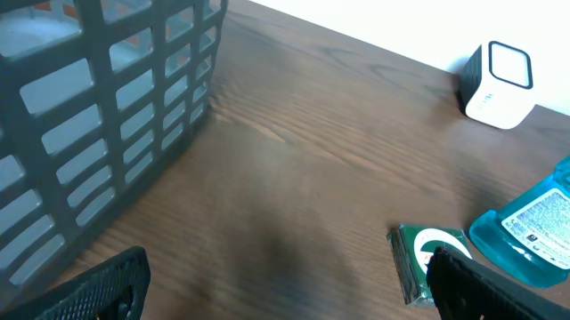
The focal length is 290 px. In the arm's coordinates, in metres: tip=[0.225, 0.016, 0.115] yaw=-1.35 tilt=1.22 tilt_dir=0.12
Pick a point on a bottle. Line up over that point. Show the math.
Bottle: pixel (519, 235)
Spot straight below the gripper: below the image
Error right in the image ≈ 0.232 m
Error up in the image ≈ 0.083 m
Image right, in the arm's axes = (cos(yaw), sin(yaw)) = (cos(-1.35), sin(-1.35)) = (0.219, -0.976)
Image up, in the arm's axes = (-sin(yaw), cos(yaw)) = (0.976, 0.219)
Move = error right × image right + error up × image up = 0.232 × (0.219, -0.976) + 0.083 × (0.976, 0.219) = (0.132, -0.208) m
Goal = tip + move = (0.225, 0.016) + (0.132, -0.208) = (0.357, -0.192) m
Distance to move = √(0.132² + (-0.208)²) = 0.246 m
Already lined up (within 0.02 m)? 0.246 ≥ 0.02, so no
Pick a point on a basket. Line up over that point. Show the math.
Basket: pixel (108, 60)
Spot straight below the gripper: below the image
Error right in the image ≈ -0.080 m
Error up in the image ≈ 0.070 m
Image right, in the arm's axes = (cos(yaw), sin(yaw)) = (cos(-1.35), sin(-1.35)) = (0.219, -0.976)
Image up, in the arm's axes = (-sin(yaw), cos(yaw)) = (0.976, 0.219)
Move = error right × image right + error up × image up = -0.080 × (0.219, -0.976) + 0.070 × (0.976, 0.219) = (0.051, 0.093) m
Goal = tip + move = (0.225, 0.016) + (0.051, 0.093) = (0.276, 0.109) m
Distance to move = √(0.051² + 0.093²) = 0.106 m
Already lined up (within 0.02 m)? 0.106 ≥ 0.02, so no
